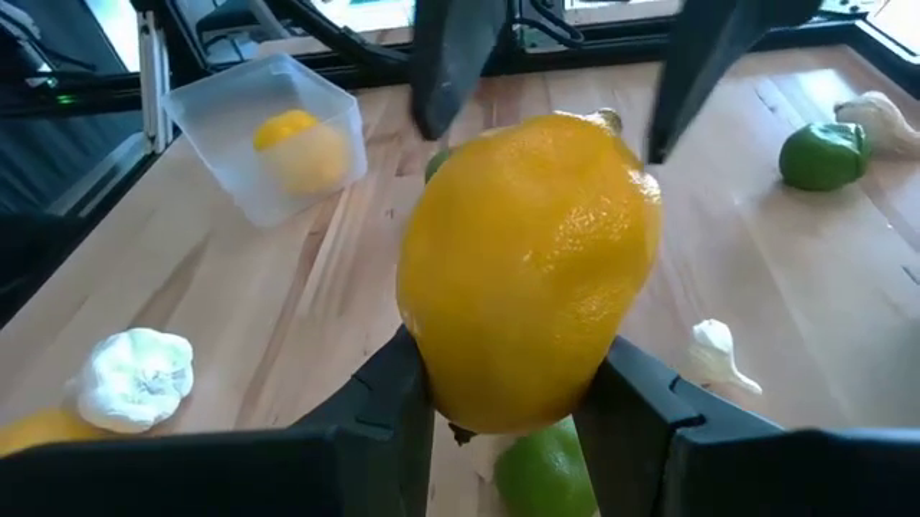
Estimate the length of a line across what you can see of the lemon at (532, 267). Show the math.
Actual size ≈ 4.1 cm
Opposite edges: (417, 205), (622, 315)
Size in pixels = sqrt((622 - 417)^2 + (315 - 205)^2) = 233 px
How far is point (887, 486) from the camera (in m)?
0.04
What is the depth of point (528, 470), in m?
0.19
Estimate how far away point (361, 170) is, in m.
0.42
